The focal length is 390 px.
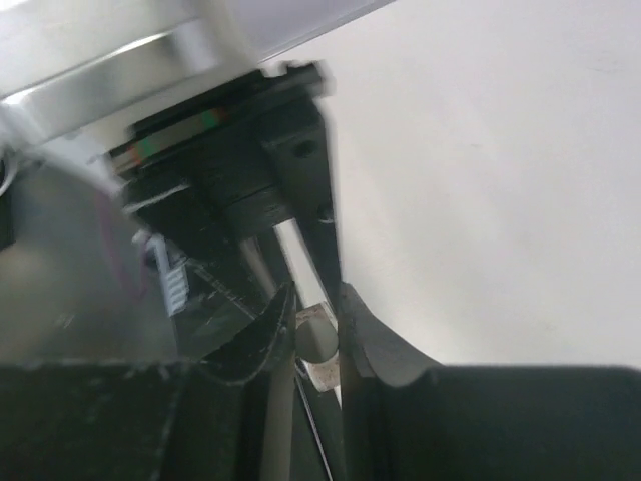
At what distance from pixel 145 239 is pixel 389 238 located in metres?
0.334

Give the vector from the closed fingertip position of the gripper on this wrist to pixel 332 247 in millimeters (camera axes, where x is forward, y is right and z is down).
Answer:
(18, 6, -17)

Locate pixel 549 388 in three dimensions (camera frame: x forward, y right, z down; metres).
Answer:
(0.034, 0.020, 0.012)

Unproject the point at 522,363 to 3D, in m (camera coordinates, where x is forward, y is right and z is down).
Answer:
(0.392, 0.203, 0.119)

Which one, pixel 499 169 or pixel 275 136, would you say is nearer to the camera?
pixel 275 136

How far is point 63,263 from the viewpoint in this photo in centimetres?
55.9

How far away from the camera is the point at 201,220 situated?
137 millimetres

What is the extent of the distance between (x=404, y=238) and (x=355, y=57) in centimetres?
30.0

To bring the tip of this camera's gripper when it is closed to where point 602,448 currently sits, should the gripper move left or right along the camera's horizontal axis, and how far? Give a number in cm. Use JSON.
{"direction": "right", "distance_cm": 2.4}

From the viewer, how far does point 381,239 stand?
0.469 m

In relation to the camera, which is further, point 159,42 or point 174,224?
point 174,224

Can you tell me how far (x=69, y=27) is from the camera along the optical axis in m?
0.069

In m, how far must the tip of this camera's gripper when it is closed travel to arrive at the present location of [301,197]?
0.037

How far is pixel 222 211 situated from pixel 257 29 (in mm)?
595

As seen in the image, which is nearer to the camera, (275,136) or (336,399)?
(275,136)

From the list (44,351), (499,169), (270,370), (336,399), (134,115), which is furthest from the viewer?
(44,351)

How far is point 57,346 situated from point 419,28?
2.209 feet

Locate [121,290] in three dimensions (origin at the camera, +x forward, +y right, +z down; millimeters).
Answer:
(523, -269, 60)

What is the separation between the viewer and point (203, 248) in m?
0.146

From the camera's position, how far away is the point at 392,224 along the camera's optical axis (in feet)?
1.550

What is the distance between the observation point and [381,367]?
7.3cm

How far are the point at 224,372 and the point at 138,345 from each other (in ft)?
1.577

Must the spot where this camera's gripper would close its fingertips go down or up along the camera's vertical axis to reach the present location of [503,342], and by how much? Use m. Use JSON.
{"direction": "down", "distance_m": 0.082}

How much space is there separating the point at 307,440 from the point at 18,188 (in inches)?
23.94

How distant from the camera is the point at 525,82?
500mm

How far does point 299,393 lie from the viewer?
432mm

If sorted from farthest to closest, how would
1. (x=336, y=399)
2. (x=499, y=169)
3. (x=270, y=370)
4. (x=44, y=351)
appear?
(x=44, y=351)
(x=499, y=169)
(x=336, y=399)
(x=270, y=370)
